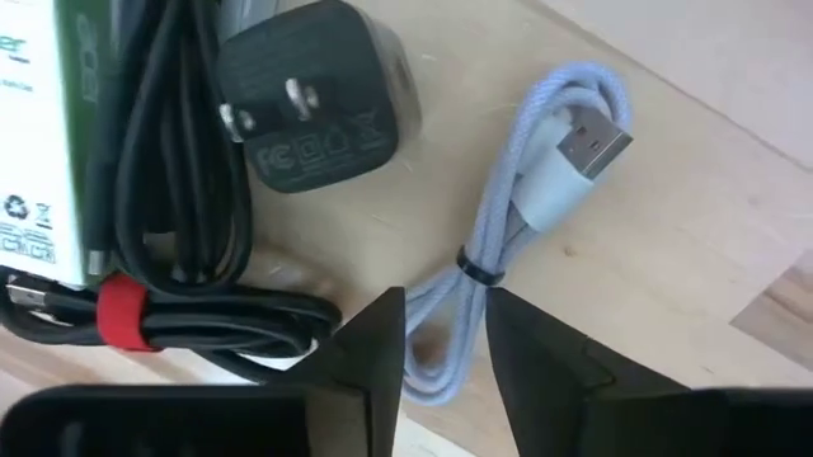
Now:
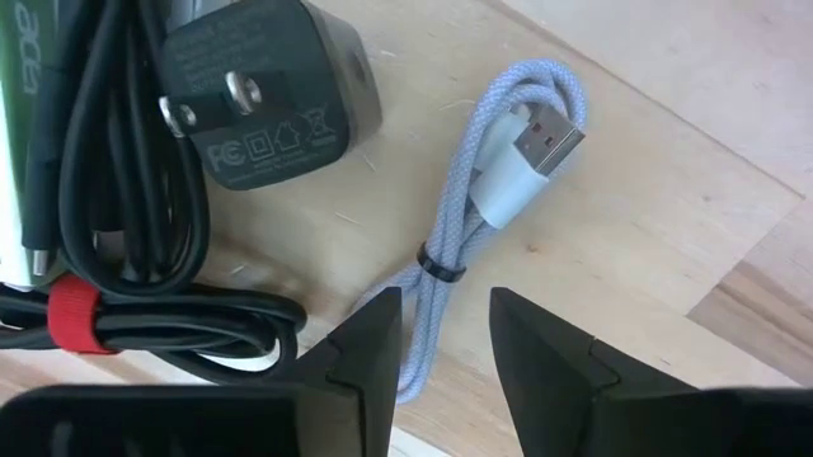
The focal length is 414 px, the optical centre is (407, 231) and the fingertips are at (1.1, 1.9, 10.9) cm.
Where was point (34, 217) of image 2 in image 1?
[92, 219]
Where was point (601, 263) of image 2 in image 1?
[641, 267]
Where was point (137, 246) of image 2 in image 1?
[186, 248]
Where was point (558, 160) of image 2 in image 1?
[604, 164]
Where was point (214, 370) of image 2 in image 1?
[251, 368]
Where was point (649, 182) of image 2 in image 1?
[695, 185]
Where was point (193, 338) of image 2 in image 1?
[234, 337]
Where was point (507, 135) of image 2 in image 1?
[550, 138]
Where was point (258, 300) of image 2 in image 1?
[295, 300]
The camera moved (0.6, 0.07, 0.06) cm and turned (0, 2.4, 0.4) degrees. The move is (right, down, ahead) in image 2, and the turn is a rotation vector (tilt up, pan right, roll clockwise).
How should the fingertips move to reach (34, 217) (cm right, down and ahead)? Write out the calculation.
In image 1: (92, 219)
Lens distortion: small
Without the rotation = (92, 219) rotated by (0, -2.4, -0.4) degrees = (64, 221)
Shift in x = 64 - 34 = 30 px
Pixels from centre = 64 - 407 = -343 px
Depth = (focal length × move right - pixels from centre × move ahead) / shift = (414 × 0.6 - (-343) × 0.06) / 30 = (248.4 - (-20.58)) / 30 = 268.98 / 30 = 9.0 cm
Right of the camera = (x - centre x) × depth / focal length = (34 - 407) × 9.0 / 414 = -8.1 cm
Down from the camera = (y - centre y) × depth / focal length = (217 - 231) × 9.0 / 414 = -0.3 cm
From the fingertips = (right, down, depth) - fingertips = (-8.1, -0.3, 9.0) - (1.1, 1.9, 10.9) = (-9.2, -2.2, -1.9) cm
Between the fingers? no
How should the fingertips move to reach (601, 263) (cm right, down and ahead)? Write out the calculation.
In image 1: (641, 267)
Lens distortion: small
Without the rotation = (641, 267) rotated by (0, -2.4, -0.4) degrees = (619, 265)
Shift in x = 619 - 601 = 18 px
Pixels from centre = 619 - 407 = 212 px
Depth = (focal length × move right - pixels from centre × move ahead) / shift = (414 × 0.6 - 212 × 0.06) / 18 = (248.4 - 12.72) / 18 = 235.68 / 18 = 13.1 cm
Right of the camera = (x - centre x) × depth / focal length = (601 - 407) × 13.1 / 414 = 6.1 cm
Down from the camera = (y - centre y) × depth / focal length = (263 - 231) × 13.1 / 414 = 1.0 cm
From the fingertips = (right, down, depth) - fingertips = (6.1, 1.0, 13.1) - (1.1, 1.9, 10.9) = (5.0, -0.9, 2.2) cm
Between the fingers? no
